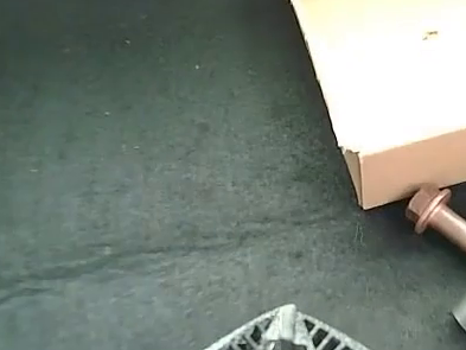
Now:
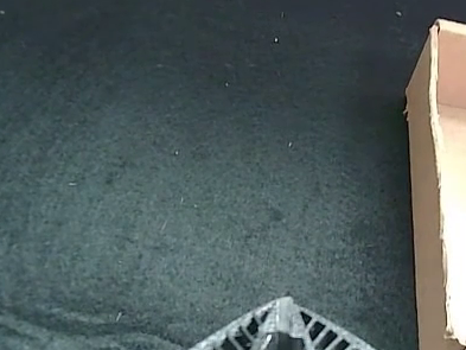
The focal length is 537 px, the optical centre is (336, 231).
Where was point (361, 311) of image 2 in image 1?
[297, 172]
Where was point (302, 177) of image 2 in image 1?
[216, 89]
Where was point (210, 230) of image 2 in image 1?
[155, 161]
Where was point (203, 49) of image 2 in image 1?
[97, 20]
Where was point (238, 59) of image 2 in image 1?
[130, 15]
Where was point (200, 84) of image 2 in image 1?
[106, 50]
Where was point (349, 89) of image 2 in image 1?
out of view
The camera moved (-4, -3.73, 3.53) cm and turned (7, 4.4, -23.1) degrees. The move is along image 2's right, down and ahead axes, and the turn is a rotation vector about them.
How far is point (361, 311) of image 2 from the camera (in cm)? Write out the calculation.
Match in image 1: (297, 172)
Lens distortion: small
Corrected for the turn = (297, 172) rotated by (-7, -4.4, 23.1) degrees = (270, 217)
Parallax in y = 217 − 311 = -94 px
Pixels from centre = 217 − 231 = -14 px
Depth = (focal length × move down − pixels from centre × move ahead) ÷ parallax = (537 × (-3.73) − (-14) × 3.53) ÷ (-94) = (-2003.01 − (-49.42)) ÷ (-94) = -1953.59 ÷ (-94) = 20.8 cm
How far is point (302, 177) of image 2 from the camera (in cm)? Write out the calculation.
Match in image 1: (216, 89)
Lens distortion: small
Corrected for the turn = (216, 89) rotated by (-7, -4.4, 23.1) degrees = (229, 111)
Parallax in x = 229 − 302 = -73 px
Pixels from centre = 229 − 336 = -107 px
Depth = (focal length × move right − pixels from centre × move ahead) ÷ parallax = (537 × (-4) − (-107) × 3.53) ÷ (-73) = (-2148 − (-377.71)) ÷ (-73) = -1770.29 ÷ (-73) = 24.3 cm
